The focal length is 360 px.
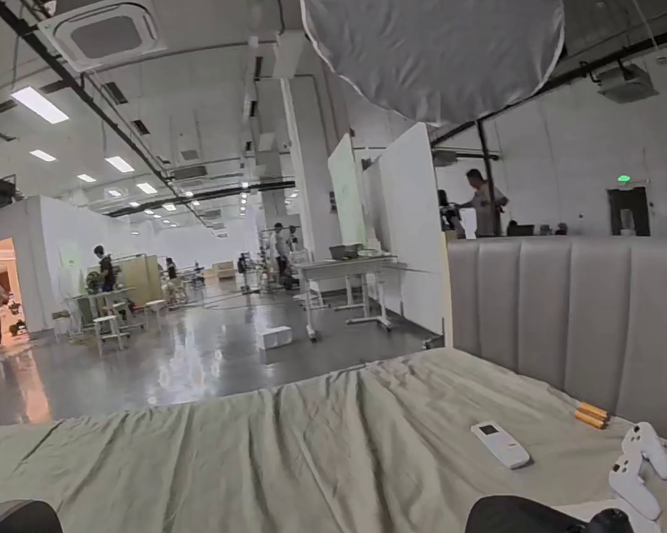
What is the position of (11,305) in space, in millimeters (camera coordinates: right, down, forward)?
(-6327, 490, 5058)

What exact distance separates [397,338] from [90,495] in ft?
9.576

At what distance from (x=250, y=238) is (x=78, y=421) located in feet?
21.640

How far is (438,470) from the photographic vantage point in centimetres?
51.0

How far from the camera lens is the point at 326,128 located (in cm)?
613.6

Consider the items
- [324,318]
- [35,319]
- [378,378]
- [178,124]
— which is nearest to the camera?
[378,378]

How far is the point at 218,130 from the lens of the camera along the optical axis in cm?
736.9

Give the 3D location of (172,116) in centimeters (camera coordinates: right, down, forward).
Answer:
(-322.5, -334.7, 673.1)

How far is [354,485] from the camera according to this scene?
1.628 feet

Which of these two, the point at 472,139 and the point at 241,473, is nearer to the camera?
the point at 241,473

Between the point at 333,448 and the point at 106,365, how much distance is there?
367.6 cm

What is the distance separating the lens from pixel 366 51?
1101 mm

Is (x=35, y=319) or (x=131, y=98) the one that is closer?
(x=35, y=319)

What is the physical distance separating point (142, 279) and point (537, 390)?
22.240ft

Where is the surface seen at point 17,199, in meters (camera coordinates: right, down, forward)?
(-6.212, -1.734, 5.224)

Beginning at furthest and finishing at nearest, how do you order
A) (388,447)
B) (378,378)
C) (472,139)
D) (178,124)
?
(472,139) → (178,124) → (378,378) → (388,447)

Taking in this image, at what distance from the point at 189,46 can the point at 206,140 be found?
248.0 centimetres

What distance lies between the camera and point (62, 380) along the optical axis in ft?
9.093

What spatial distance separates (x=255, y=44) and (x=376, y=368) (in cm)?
546.0

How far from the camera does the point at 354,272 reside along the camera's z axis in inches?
140.36

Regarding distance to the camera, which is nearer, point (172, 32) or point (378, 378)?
point (378, 378)

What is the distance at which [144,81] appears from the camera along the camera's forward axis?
5731 millimetres

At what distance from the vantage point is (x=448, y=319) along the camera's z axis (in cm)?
115.6
